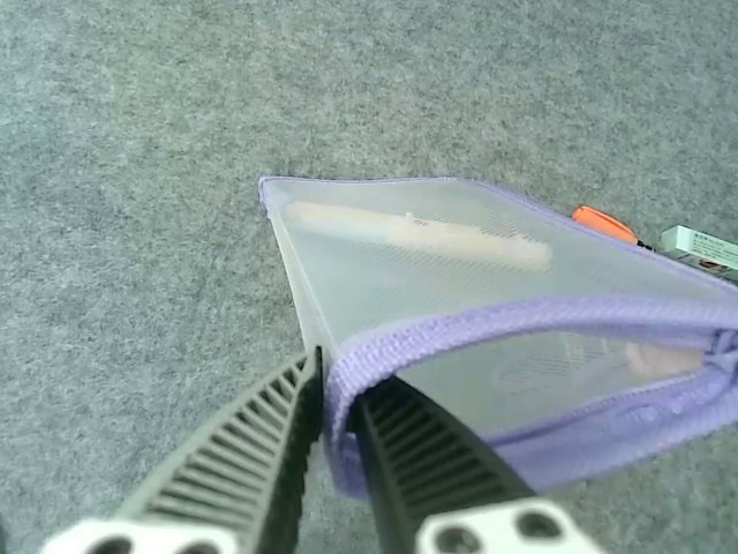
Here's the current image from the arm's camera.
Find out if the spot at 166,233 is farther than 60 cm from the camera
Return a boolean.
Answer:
false
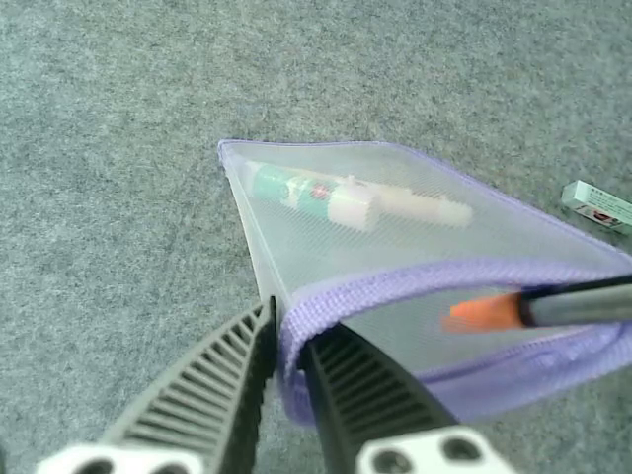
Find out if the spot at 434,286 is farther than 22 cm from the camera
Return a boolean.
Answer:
false
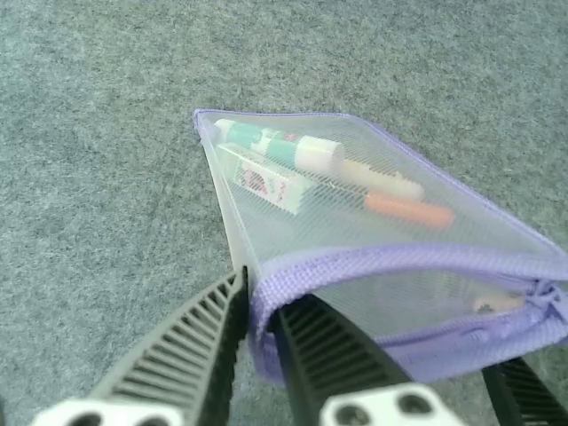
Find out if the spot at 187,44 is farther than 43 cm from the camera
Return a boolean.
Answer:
false
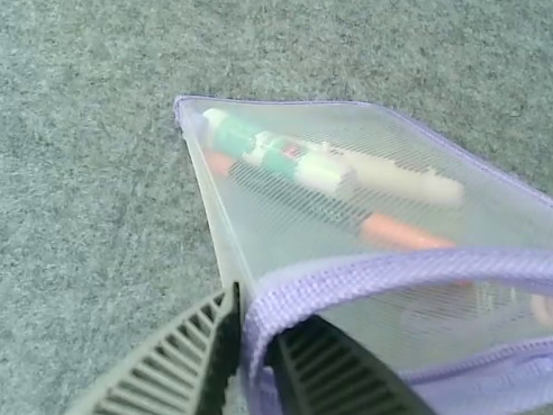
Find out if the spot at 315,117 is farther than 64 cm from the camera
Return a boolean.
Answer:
false
